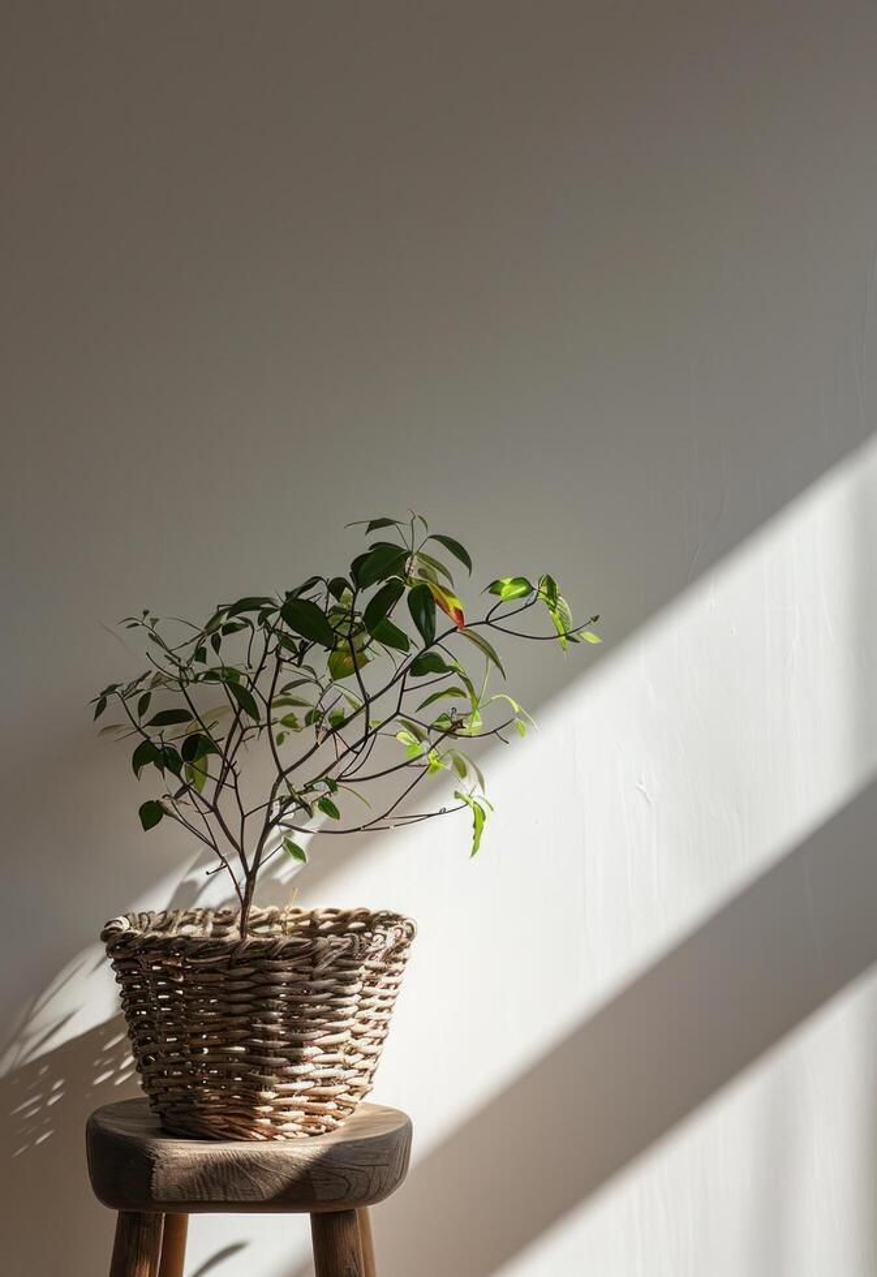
Operator: The woven basket seen at [257, 1015] and the houseplant seen at [270, 786]: how much farther off is the second one?
a) 2.3 feet b) 1.3 feet c) 0.8 feet d) 0.4 feet
Robot: c)
Operator: Give me the depth of the wicker basket rim seen at [257, 931].
a) 5.4 feet b) 0.8 feet c) 1.6 feet d) 2.9 feet
Robot: a)
Operator: What is the distance between the camera and the spot at [766, 875]?
a) 10.1 feet b) 5.7 feet c) 17.9 feet d) 31.6 feet
Robot: b)
Operator: Depth to the spot at [159, 592], please.
a) 13.7 feet b) 5.8 feet c) 3.8 feet d) 8.9 feet
Robot: b)
Operator: Any idea how far the houseplant seen at [270, 786] is from the woven basket seen at [257, 1015]?
a) 1.0 feet b) 0.6 feet
Robot: a)
